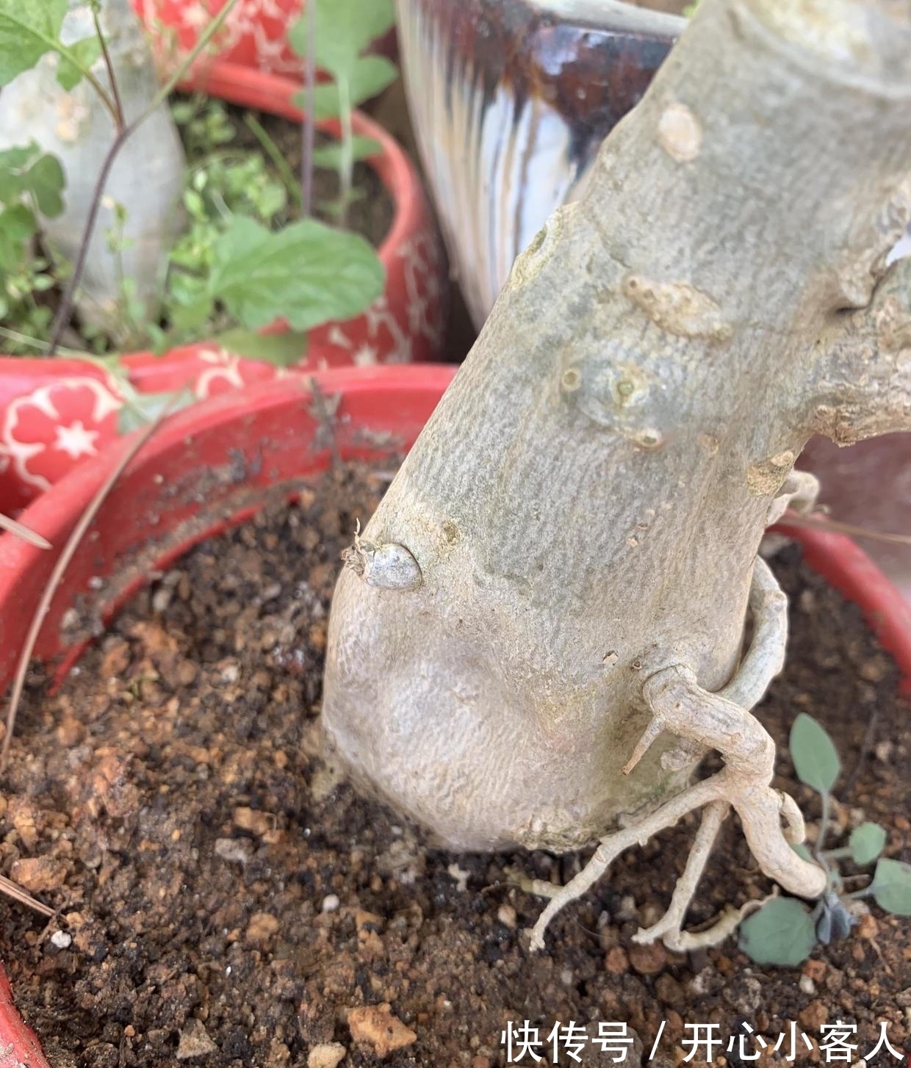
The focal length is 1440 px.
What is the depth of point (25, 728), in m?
0.37
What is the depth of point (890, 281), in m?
0.26
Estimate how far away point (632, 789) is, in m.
0.33
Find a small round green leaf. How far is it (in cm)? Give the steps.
Location: (814, 754)
Edge pixels: (800, 713), (826, 792)
Apparent size = √((826 - 800)² + (792 - 713)²) = 83 px
Physical size ≈ 2.1 cm
Depth = focal length · physical size / apparent size = 1440 · 2.1 / 83 = 36.4 cm
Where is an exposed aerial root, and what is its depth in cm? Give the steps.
Location: (719, 789)
Edge pixels: (652, 940), (776, 585)
Apparent size = √((776 - 652)² + (940 - 585)²) = 376 px
Physical size ≈ 8.4 cm
Depth = focal length · physical size / apparent size = 1440 · 8.4 / 376 = 32.2 cm
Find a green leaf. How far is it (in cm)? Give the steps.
Location: (293, 273)
Edge pixels: (211, 269), (385, 278)
Apparent size = √((385 - 211)² + (278 - 269)²) = 174 px
Physical size ≈ 5.1 cm
Depth = focal length · physical size / apparent size = 1440 · 5.1 / 174 = 42.2 cm
